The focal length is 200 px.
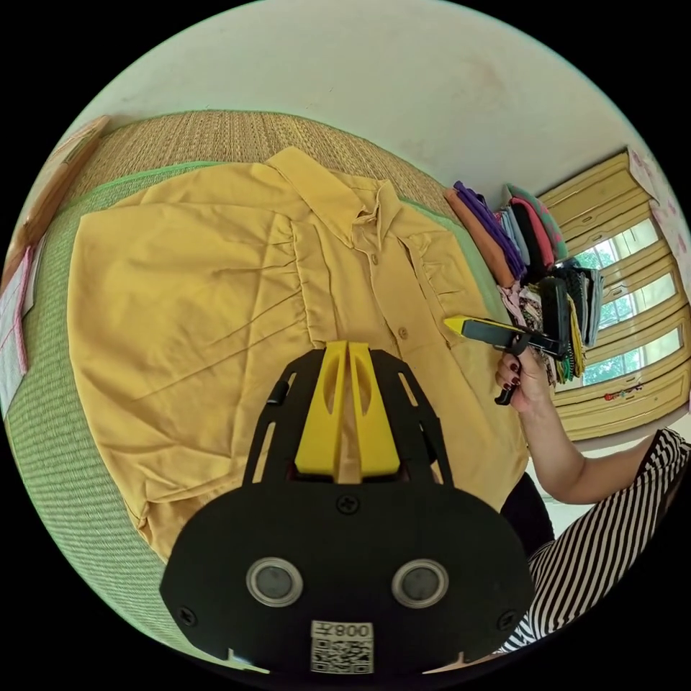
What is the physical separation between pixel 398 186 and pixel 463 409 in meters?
0.559

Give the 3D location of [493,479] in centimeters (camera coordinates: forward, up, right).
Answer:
(31.0, -27.3, 31.0)

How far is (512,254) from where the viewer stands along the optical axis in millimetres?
537

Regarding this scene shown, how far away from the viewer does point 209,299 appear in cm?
14.8

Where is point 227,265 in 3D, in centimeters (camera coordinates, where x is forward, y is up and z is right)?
(16.1, 8.0, -11.4)

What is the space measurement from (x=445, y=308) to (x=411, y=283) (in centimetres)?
9.4

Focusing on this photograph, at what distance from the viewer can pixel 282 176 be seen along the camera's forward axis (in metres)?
0.207

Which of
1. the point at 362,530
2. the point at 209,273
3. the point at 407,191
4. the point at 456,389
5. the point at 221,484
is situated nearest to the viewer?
the point at 362,530

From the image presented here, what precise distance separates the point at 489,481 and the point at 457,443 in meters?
0.168

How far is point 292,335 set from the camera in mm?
184

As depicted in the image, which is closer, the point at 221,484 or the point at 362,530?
the point at 362,530

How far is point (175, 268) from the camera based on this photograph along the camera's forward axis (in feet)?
0.442

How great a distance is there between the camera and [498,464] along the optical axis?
0.331 metres

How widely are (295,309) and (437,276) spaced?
29.5 centimetres

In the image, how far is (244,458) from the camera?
0.448ft

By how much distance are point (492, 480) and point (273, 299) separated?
1.683 ft

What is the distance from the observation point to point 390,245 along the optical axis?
0.295 metres

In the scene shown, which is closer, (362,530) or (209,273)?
(362,530)

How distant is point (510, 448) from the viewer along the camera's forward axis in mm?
376

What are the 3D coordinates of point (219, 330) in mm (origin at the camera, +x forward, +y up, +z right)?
(149, 17, -107)

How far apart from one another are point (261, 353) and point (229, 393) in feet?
0.142

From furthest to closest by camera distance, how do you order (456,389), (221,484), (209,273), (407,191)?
1. (407,191)
2. (456,389)
3. (209,273)
4. (221,484)

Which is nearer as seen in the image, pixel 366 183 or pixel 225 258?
pixel 225 258
